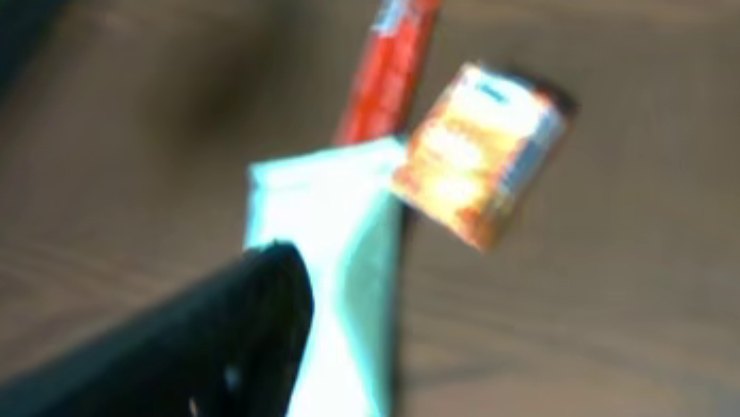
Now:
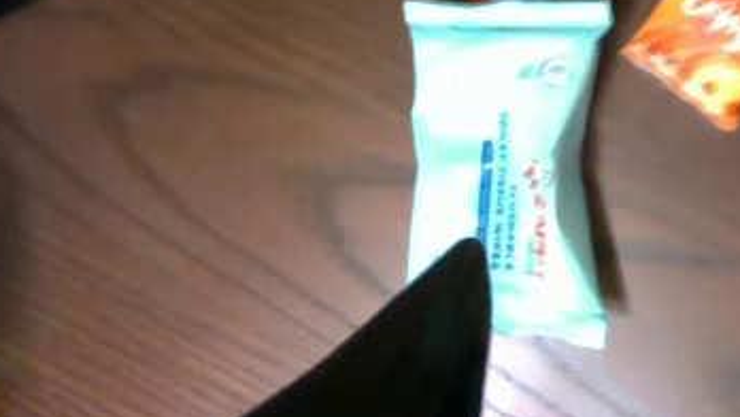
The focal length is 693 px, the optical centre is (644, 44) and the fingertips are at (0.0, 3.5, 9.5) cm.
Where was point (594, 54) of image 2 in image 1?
[388, 202]
